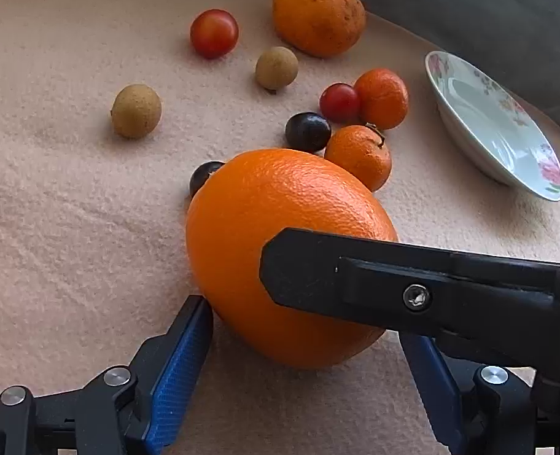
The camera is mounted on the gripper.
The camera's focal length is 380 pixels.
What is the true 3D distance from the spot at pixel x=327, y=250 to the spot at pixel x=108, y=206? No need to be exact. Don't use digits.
Ninety-seven millimetres.
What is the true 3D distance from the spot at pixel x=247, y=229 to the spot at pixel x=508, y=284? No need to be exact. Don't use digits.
Sixty-five millimetres.
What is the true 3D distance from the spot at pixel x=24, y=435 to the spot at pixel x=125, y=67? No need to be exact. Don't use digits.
One hundred eighty-seven millimetres.
